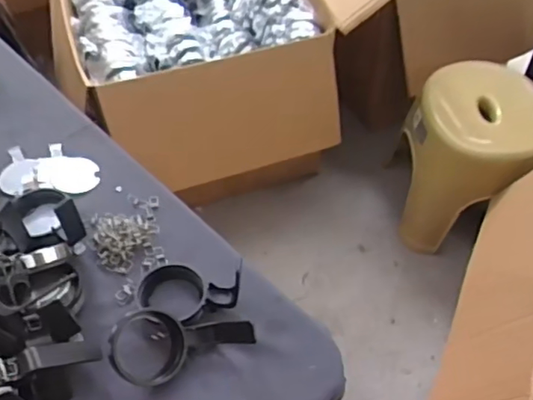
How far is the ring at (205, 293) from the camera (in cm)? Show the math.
Edge pixels: (137, 292), (238, 296)
Actual span ≈ 10.4 cm
Span in pixels = sqrt((238 - 137)^2 + (296 - 292)^2) = 101 px
Focal length ≈ 540 px
Depth = focal length * actual span / span in pixels = 540 * 10.4 / 101 = 55.6 cm
